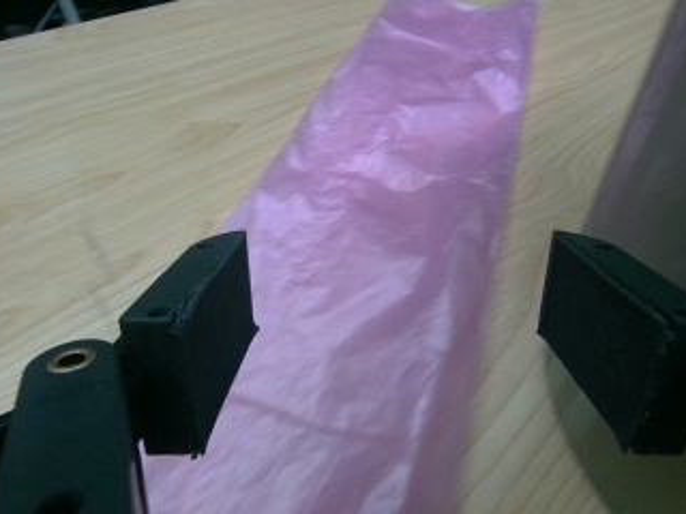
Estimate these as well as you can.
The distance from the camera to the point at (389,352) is 0.171m.
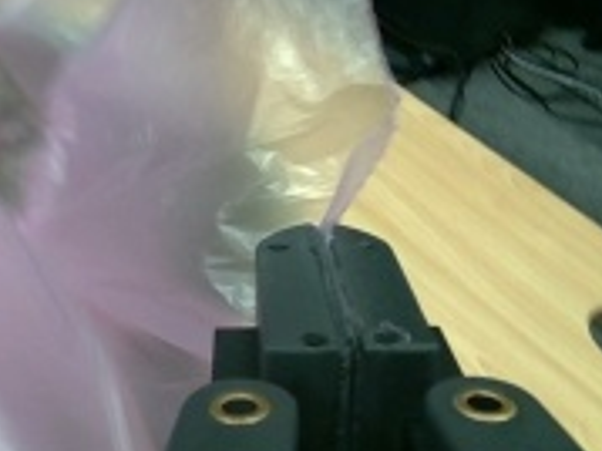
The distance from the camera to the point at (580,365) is 0.460m.
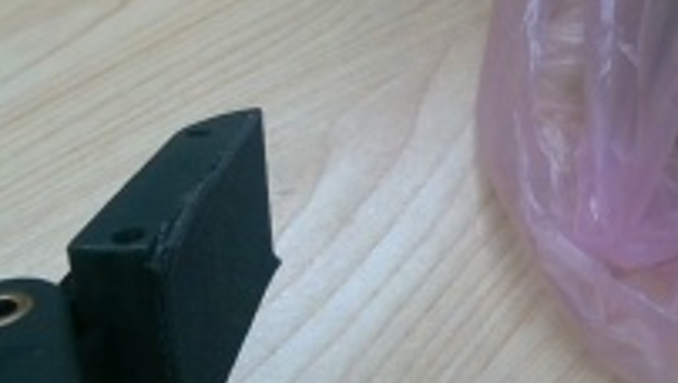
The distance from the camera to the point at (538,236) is 0.194m.
